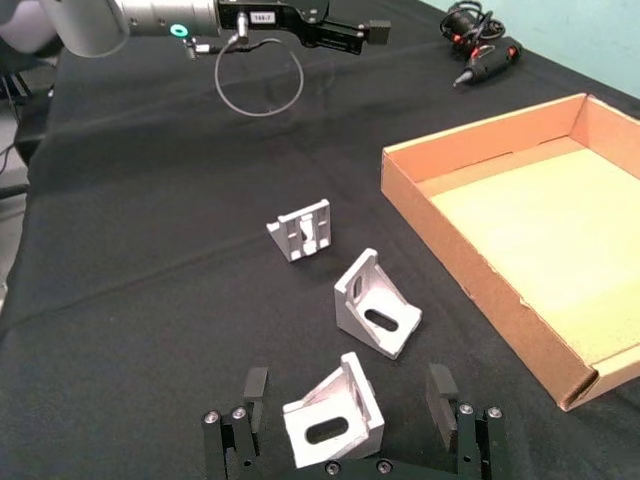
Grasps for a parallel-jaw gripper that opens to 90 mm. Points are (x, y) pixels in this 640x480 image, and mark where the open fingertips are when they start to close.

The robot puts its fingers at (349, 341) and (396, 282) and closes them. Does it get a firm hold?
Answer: Yes

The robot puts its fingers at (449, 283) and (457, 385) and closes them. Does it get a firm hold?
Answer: No

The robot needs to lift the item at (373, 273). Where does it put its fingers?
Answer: [[341, 347], [396, 273]]

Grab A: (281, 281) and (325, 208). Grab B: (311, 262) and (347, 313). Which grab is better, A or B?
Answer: A

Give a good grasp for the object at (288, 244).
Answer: [[262, 254], [350, 231]]

